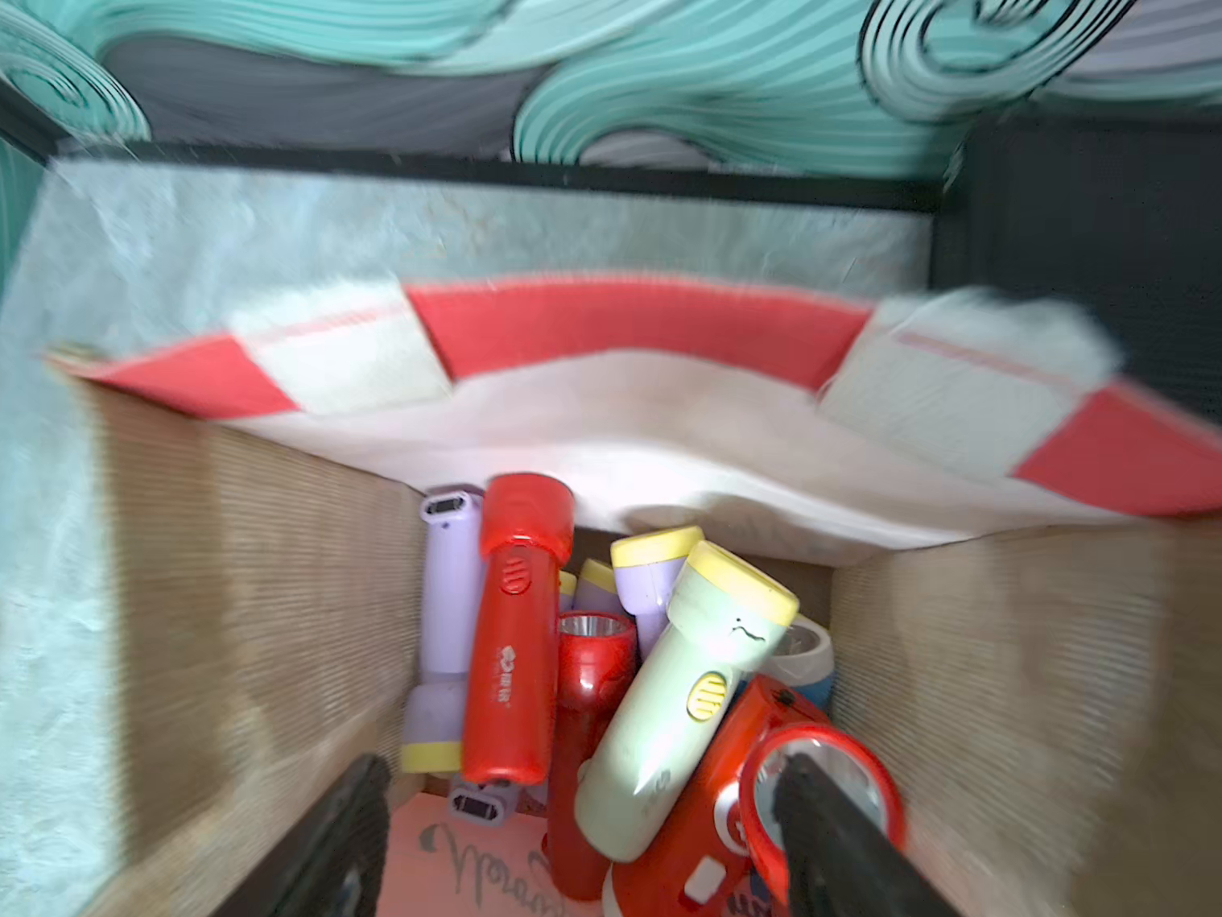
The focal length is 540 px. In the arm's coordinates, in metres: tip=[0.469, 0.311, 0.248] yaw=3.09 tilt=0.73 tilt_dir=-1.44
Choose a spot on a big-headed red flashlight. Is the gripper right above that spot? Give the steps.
Big-headed red flashlight: pixel (704, 844)
Going straight down, the gripper lands at: (622, 693)
Gap right in the image ≈ 0.031 m
Gap up in the image ≈ -0.049 m
Image right, in the arm's axes = (cos(yaw), sin(yaw)) = (cos(3.09), sin(3.09)) = (-0.999, 0.052)
Image up, in the arm's axes = (-sin(yaw), cos(yaw)) = (-0.052, -0.999)
Move = gap right · image right + gap up · image up = 0.031 · (-0.999, 0.052) + (-0.049) · (-0.052, -0.999) = (-0.028, 0.051) m
Goal = tip + move = (0.469, 0.311) + (-0.028, 0.051) = (0.441, 0.362) m
Distance to move = √((-0.028)² + 0.051²) = 0.058 m
Lined up (within 0.02 m)? 0.058 ≥ 0.02, so no
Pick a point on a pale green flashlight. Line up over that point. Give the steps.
Pale green flashlight: pixel (687, 696)
Going straight down, the gripper lands at: (622, 693)
Gap right in the image ≈ 0.027 m
Gap up in the image ≈ 0.001 m
Image right, in the arm's axes = (cos(yaw), sin(yaw)) = (cos(3.09), sin(3.09)) = (-0.999, 0.052)
Image up, in the arm's axes = (-sin(yaw), cos(yaw)) = (-0.052, -0.999)
Move = gap right · image right + gap up · image up = 0.027 · (-0.999, 0.052) + 0.001 · (-0.052, -0.999) = (-0.027, 0.000) m
Goal = tip + move = (0.469, 0.311) + (-0.027, 0.000) = (0.442, 0.311) m
Distance to move = √((-0.027)² + 0.000²) = 0.027 m
Lined up before moving (within 0.02 m)? 0.027 ≥ 0.02, so no
